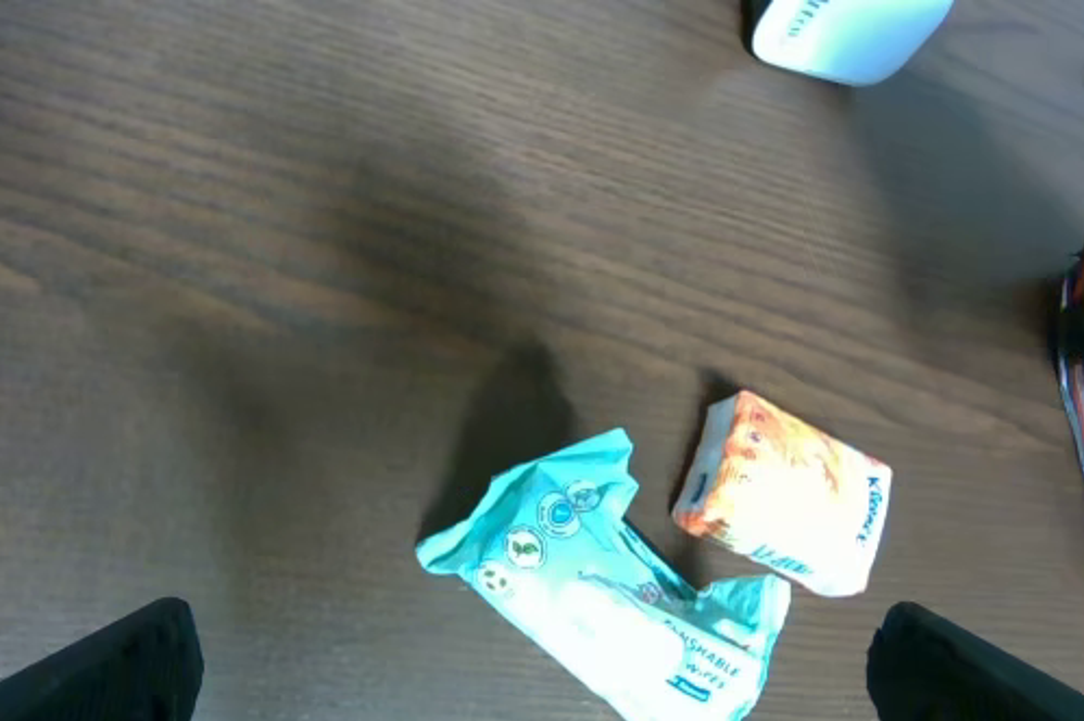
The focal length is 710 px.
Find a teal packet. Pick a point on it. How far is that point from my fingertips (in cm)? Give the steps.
Where the fingertips would meet: at (525, 642), depth ≈ 9.5 cm
Teal packet: at (663, 643), depth ≈ 21.1 cm
Forward = object depth − fingertip depth = 21.1 − 9.5 = 11.6 cm
Right of the fingertips ≈ 4.0 cm
Down from the fingertips ≈ 4.2 cm
Distance = √(forward² + right² + down²) = √(11.6² + 4.0² + 4.2²) = 13.0 cm
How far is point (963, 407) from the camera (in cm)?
33.6
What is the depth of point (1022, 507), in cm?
33.0
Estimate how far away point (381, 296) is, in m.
0.26
